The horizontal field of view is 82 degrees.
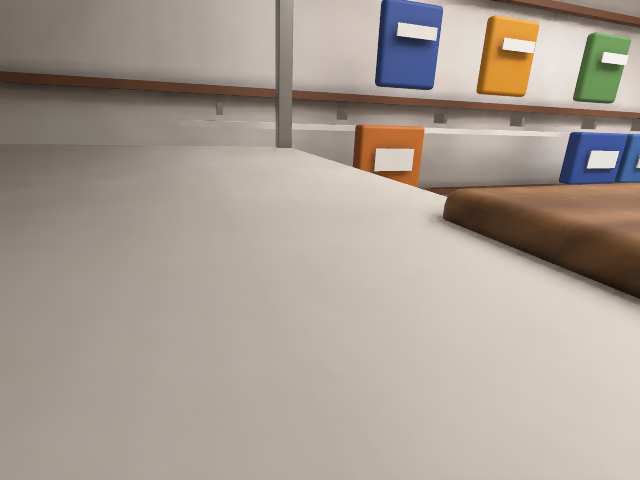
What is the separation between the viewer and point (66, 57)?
964mm

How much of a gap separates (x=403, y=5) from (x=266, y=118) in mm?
504

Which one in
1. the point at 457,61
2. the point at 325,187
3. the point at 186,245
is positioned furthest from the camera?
the point at 457,61

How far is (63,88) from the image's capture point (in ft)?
3.221

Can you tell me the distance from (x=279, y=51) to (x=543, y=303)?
2.387 feet

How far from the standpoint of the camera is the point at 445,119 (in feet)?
3.845

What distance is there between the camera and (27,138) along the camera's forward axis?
0.989m

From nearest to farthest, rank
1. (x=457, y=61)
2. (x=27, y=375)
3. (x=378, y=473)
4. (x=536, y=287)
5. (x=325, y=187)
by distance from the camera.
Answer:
(x=378, y=473) → (x=27, y=375) → (x=536, y=287) → (x=325, y=187) → (x=457, y=61)

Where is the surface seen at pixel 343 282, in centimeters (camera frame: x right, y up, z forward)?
(1.0, -1.8, 15.2)

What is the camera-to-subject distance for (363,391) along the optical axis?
91 mm

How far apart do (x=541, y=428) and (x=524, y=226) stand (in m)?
0.138

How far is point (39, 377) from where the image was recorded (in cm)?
9.2

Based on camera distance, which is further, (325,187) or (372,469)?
(325,187)

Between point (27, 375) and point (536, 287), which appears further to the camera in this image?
point (536, 287)

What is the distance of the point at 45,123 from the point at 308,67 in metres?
0.771

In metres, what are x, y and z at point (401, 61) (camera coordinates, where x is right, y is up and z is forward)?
(0.219, 0.479, 0.982)

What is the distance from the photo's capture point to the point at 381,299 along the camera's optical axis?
13.9 cm

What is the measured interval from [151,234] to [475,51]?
1518 mm

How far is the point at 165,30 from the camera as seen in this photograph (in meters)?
1.019

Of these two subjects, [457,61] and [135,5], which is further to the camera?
[457,61]

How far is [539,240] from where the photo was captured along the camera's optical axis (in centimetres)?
18.8

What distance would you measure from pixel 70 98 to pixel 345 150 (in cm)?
83.5

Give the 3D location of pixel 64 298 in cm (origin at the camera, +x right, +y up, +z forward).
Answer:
(-9.1, -2.1, 13.0)
